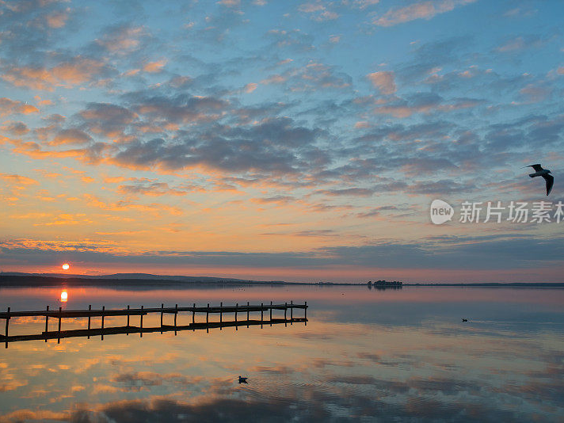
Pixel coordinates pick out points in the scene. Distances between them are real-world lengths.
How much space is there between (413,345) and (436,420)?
76.6 feet

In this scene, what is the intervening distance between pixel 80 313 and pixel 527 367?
3811cm

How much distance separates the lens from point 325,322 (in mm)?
67034

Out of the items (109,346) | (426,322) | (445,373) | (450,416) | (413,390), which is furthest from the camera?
(426,322)

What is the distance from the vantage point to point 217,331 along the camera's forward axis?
5314 centimetres

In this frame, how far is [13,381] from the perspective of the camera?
27.9m

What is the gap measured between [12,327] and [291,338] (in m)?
30.9

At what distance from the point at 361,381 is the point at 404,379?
311 centimetres

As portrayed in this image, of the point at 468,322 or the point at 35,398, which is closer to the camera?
the point at 35,398

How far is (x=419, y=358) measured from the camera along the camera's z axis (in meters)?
37.7

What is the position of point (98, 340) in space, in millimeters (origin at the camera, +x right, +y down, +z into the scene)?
(-16819, 11833, 44129)

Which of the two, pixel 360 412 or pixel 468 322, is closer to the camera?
pixel 360 412

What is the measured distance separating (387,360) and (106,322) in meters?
38.6

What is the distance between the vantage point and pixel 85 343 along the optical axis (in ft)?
137

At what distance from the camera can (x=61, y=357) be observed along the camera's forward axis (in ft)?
115

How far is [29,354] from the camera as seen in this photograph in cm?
3619

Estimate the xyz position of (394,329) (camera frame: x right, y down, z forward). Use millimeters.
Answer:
(13972, 14575, 58914)

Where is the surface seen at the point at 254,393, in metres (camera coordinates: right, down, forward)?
(-1.48, 9.89, 26.01)

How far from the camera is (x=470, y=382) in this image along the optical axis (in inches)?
1174

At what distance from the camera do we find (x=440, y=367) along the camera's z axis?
34201 millimetres

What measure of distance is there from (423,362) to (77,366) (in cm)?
2471

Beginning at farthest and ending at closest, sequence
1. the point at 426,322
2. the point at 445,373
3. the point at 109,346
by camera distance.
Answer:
the point at 426,322
the point at 109,346
the point at 445,373

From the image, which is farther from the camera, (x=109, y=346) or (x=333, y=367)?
(x=109, y=346)
